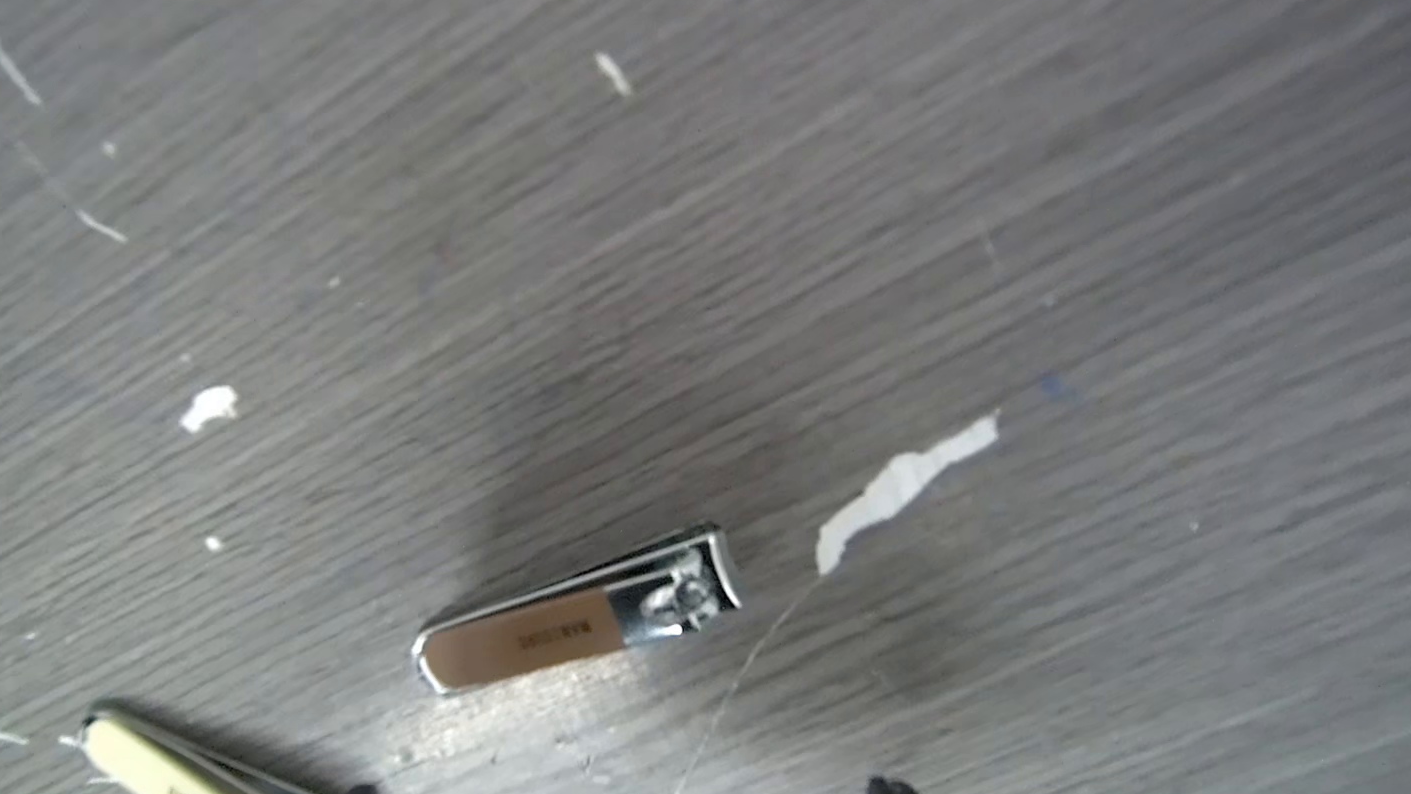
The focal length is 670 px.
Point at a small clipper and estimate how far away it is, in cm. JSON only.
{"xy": [657, 593], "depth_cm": 10.4}
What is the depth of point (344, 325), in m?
0.106
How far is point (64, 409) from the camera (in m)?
0.113
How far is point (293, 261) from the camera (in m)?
0.104
